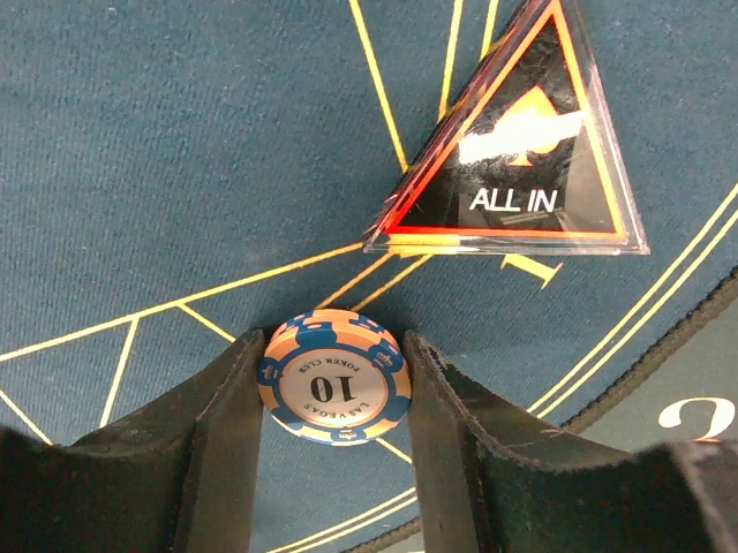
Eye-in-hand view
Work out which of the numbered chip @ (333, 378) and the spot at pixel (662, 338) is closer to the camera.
The numbered chip @ (333, 378) sits closer.
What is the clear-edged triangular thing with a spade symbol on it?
An all-in marker
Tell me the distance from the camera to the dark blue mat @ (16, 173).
11.8 centimetres from the camera.
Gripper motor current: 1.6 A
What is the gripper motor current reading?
1.6 A
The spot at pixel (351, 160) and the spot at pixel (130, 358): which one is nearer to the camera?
The spot at pixel (351, 160), I think.
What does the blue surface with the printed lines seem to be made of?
It seems to be made of fabric or felt.
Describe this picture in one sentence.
A gripper's two dark fingers are around a poker chip above a dark blue mat with yellow lines, near a triangular all-in marker.
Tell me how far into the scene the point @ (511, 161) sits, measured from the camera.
About 11.4 centimetres.
